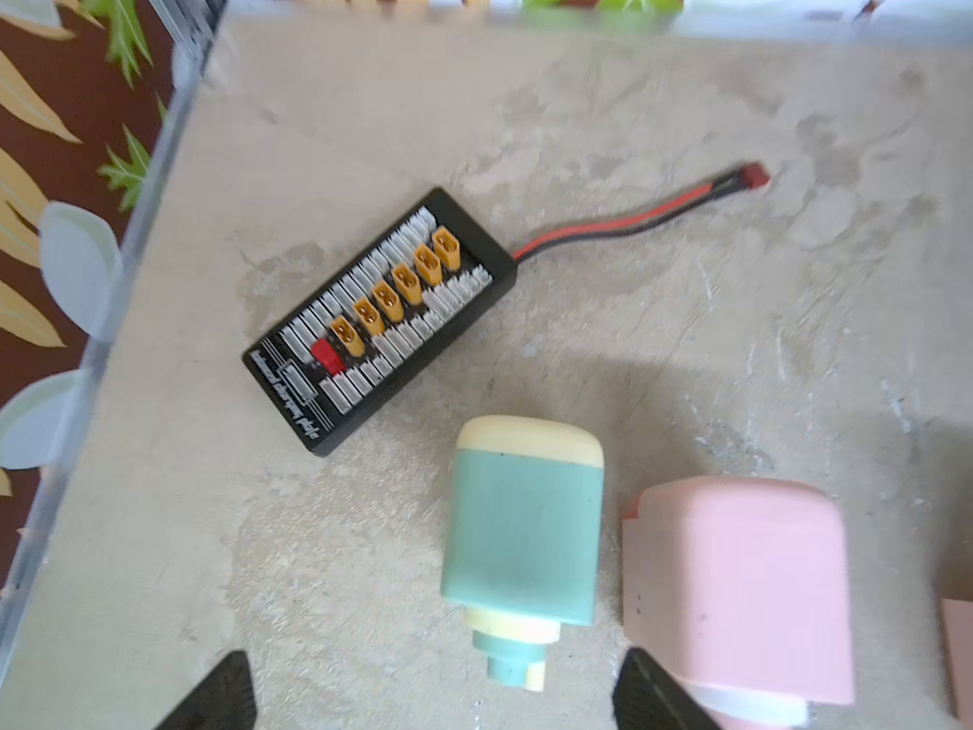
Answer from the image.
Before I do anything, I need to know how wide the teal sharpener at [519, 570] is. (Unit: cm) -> ~5.1 centimeters
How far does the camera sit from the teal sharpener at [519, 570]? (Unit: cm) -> ~16.0 centimeters
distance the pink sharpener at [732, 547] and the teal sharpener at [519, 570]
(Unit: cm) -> ~6.9 centimeters
